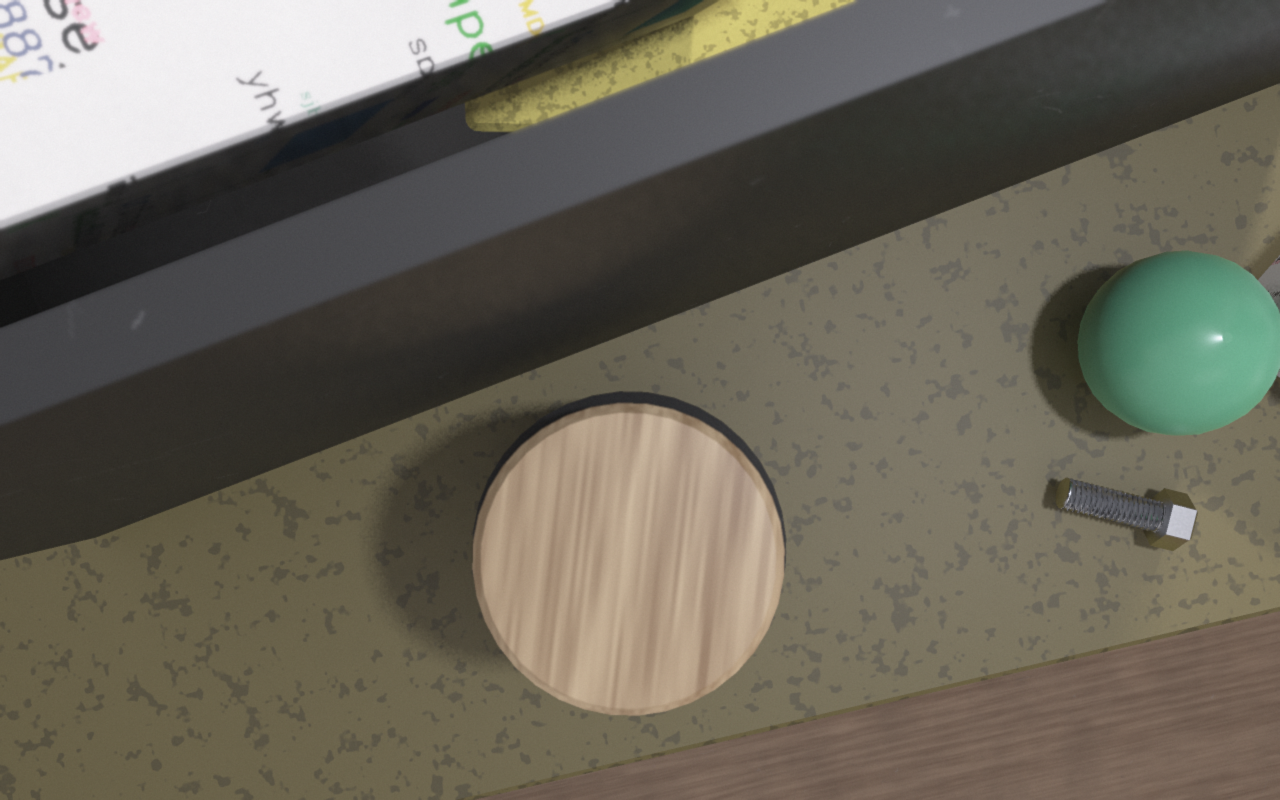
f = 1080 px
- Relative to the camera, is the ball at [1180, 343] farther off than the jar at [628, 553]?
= yes
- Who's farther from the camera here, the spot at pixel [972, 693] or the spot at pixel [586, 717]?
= spot at pixel [972, 693]
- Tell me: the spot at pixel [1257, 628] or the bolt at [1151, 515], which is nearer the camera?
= bolt at [1151, 515]
